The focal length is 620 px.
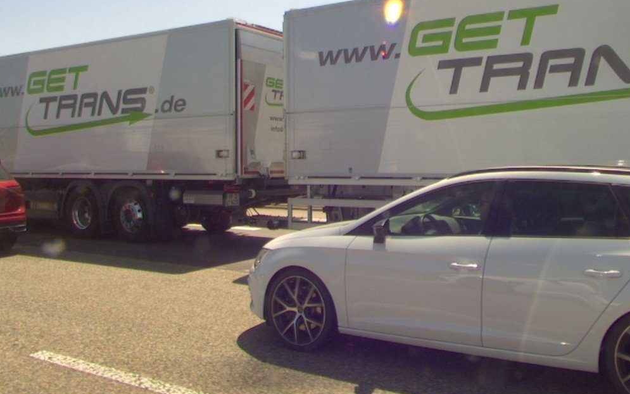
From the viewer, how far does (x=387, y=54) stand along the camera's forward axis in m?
8.26

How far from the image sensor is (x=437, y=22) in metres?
7.87

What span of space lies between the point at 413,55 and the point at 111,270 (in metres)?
4.95

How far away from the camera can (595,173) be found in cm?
398

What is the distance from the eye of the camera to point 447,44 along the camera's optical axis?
7783mm

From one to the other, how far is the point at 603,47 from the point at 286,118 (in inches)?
176

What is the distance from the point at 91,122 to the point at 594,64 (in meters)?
9.02

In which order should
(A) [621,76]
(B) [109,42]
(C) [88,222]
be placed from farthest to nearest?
(C) [88,222] → (B) [109,42] → (A) [621,76]

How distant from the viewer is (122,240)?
1201 centimetres

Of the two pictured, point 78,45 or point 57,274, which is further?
point 78,45

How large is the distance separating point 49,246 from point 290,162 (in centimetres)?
485

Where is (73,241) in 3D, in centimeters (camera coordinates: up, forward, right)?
(-77, 1207, -446)

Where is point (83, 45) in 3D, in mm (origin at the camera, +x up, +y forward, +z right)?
(2791, 12123, -4402)

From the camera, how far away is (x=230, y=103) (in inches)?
394

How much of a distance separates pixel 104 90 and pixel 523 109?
7788 mm

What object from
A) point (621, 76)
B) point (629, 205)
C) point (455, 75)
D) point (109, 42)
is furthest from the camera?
point (109, 42)

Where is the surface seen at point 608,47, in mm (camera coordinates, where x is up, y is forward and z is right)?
(1610, 6630, 3284)

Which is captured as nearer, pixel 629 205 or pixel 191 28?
pixel 629 205

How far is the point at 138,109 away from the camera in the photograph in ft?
37.2

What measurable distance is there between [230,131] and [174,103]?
1.26m

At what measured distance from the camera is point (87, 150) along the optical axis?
39.9 feet

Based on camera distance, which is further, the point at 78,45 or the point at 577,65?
the point at 78,45

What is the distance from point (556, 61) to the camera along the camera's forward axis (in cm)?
706
